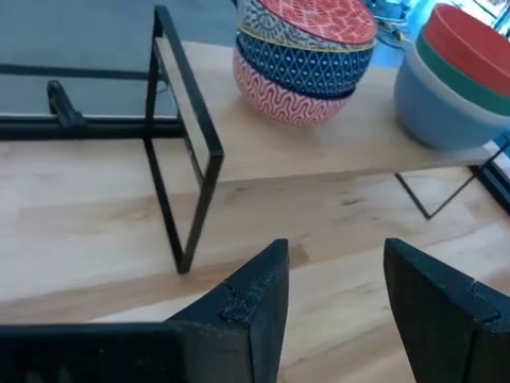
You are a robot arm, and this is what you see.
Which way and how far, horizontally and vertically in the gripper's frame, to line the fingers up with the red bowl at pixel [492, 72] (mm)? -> 166mm to the right / 54mm up
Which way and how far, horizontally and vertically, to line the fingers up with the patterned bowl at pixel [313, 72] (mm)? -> 5mm to the left / 53mm up
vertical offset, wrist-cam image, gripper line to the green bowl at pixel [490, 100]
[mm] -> 27mm up
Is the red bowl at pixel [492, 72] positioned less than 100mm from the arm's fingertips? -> no
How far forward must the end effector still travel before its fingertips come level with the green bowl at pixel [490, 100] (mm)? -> 259mm
